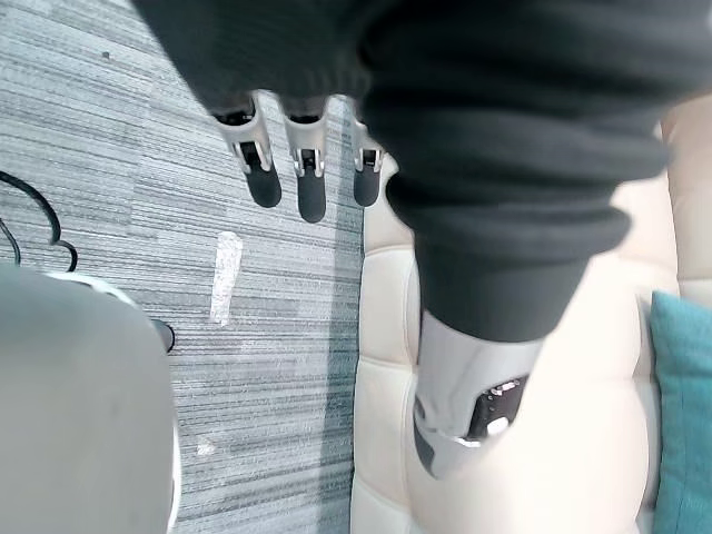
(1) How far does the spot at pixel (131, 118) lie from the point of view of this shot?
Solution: 542 millimeters
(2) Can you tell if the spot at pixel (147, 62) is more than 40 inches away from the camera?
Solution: no
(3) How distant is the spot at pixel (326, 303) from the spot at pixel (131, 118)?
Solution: 448 millimeters
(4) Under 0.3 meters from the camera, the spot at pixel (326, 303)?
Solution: no
